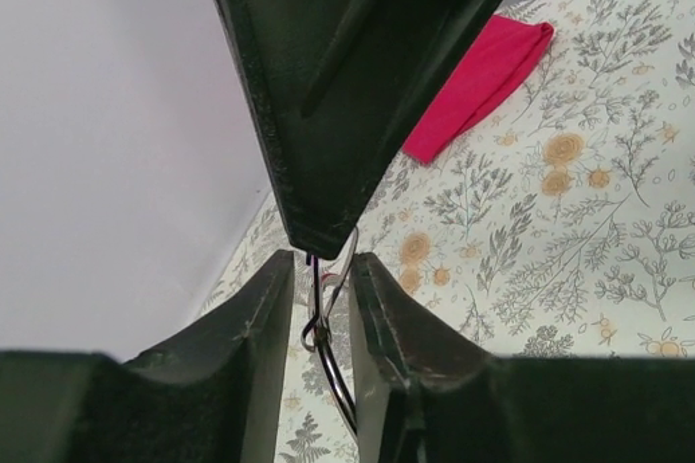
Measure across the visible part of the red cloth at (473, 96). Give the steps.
Real size ≈ 21.0 cm
Opposite edges: (426, 162), (526, 24)
Apparent size = sqrt((526 - 426)^2 + (162 - 24)^2) = 170 px
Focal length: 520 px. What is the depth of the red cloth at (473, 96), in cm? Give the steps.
Depth = focal length * real size / apparent size = 520 * 21.0 / 170 = 64.2 cm
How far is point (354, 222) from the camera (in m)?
0.126
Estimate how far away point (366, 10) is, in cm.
11.1
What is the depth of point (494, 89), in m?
0.614
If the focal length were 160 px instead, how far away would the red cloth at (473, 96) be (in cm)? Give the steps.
Depth = focal length * real size / apparent size = 160 * 21.0 / 170 = 19.8 cm
